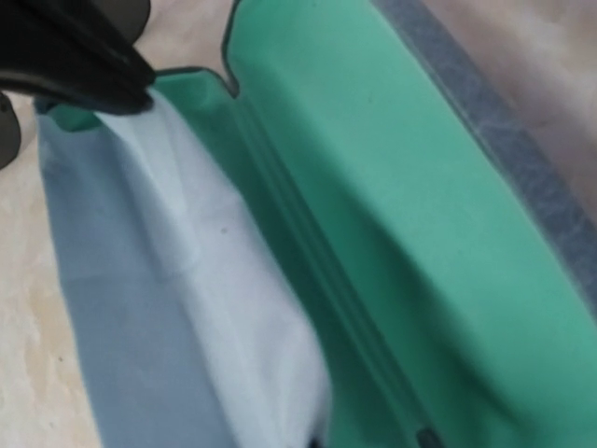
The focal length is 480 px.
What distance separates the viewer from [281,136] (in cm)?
14.9

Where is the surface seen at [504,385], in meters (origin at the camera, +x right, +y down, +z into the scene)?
(0.050, 0.038, 0.105)

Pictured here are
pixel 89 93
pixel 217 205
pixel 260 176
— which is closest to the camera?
pixel 89 93

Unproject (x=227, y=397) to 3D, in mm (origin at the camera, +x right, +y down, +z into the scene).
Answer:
(-16, 42, 111)

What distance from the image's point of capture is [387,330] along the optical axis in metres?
0.127

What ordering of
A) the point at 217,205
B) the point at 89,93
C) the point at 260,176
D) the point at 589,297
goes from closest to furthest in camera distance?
the point at 589,297
the point at 89,93
the point at 217,205
the point at 260,176

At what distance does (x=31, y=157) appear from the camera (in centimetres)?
21.3

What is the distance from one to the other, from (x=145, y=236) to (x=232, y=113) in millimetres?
54

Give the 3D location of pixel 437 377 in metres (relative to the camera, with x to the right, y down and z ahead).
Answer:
(0.038, 0.040, 0.120)

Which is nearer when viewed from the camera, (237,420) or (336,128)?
(237,420)

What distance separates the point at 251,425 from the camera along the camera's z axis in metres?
0.107

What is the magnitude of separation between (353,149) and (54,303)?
0.141 m

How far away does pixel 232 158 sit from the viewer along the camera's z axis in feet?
0.502

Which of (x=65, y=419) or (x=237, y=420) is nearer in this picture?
(x=237, y=420)

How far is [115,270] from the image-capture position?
0.124 metres

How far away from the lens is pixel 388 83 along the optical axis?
114mm

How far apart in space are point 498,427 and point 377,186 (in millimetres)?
71

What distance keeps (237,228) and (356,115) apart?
0.046 meters

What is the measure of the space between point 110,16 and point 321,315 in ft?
0.499

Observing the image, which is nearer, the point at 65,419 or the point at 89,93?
the point at 89,93

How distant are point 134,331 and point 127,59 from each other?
0.221 feet

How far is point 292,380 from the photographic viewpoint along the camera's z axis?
3.86 inches

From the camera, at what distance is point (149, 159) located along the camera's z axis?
130 mm
